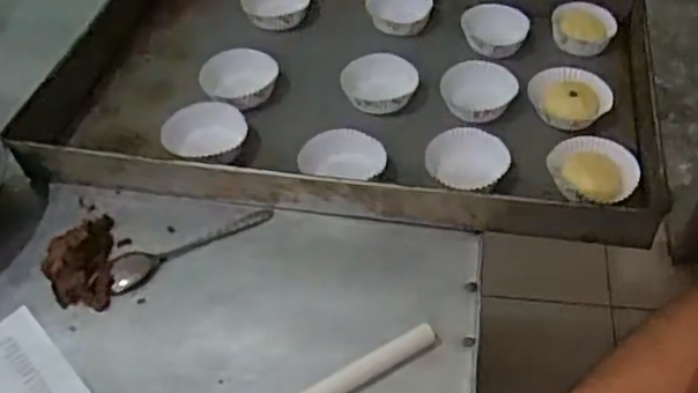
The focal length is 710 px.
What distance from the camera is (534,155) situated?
0.725 m

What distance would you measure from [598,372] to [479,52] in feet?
1.668

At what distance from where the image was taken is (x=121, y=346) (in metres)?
0.645

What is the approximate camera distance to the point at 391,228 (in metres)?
0.713

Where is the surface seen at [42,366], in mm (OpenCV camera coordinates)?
(-253, 144, 638)

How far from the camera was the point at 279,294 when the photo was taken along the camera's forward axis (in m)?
0.670

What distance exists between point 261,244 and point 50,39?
473mm

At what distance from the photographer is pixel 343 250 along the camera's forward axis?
0.706 m

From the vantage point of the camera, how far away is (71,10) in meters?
1.005

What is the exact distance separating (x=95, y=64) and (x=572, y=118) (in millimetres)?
552

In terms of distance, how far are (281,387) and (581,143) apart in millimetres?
393

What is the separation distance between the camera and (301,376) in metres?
0.617

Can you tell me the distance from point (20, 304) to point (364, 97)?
15.86 inches

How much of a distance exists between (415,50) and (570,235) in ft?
1.171

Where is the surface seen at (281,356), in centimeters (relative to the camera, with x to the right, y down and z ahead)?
(-5.4, 13.9, 62.7)

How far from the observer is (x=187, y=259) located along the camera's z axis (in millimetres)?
695

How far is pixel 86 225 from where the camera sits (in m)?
0.716

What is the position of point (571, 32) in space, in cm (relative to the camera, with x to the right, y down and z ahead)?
(28.1, -20.5, 85.4)
